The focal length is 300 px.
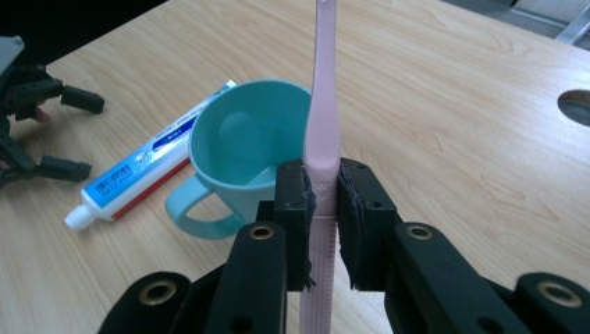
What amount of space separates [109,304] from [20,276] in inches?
3.69

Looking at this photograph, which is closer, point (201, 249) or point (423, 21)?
point (201, 249)

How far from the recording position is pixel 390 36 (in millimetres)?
378

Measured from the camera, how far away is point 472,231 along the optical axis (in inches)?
9.35

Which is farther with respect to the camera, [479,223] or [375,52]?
[375,52]

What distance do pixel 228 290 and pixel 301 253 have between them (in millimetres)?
26

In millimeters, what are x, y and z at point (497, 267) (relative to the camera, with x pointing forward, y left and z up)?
(221, -150, -75)

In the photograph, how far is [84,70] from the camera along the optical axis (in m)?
0.414

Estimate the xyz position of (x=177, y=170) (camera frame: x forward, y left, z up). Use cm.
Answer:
(29.6, 11.5, -0.4)

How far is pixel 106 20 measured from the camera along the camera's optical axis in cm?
58.9

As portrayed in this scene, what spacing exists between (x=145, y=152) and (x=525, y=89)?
38.1 centimetres

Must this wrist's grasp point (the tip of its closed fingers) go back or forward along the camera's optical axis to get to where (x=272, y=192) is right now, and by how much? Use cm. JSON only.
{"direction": "forward", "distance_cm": 5.3}

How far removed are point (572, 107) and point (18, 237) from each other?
0.550 m

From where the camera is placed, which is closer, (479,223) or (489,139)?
(479,223)

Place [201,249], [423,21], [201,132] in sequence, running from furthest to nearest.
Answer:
[423,21], [201,249], [201,132]

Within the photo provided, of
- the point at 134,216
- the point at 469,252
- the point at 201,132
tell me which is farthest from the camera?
the point at 134,216

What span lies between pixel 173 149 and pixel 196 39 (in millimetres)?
213

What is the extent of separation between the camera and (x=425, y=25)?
0.381 meters

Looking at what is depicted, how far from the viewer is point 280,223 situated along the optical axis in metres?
0.075

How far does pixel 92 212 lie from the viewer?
10.11 inches

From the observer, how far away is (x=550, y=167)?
0.259m

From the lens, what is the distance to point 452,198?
25.4 centimetres

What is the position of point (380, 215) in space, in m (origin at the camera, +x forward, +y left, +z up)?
(0.074, -0.021, -0.012)

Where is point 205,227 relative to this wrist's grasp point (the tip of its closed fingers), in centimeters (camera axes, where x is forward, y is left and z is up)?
(10.6, 7.3, -3.7)

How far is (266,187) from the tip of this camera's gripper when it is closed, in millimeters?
55

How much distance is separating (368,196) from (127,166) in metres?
0.254

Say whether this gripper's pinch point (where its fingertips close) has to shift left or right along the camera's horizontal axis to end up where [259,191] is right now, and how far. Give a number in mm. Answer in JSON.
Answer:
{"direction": "left", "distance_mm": 28}
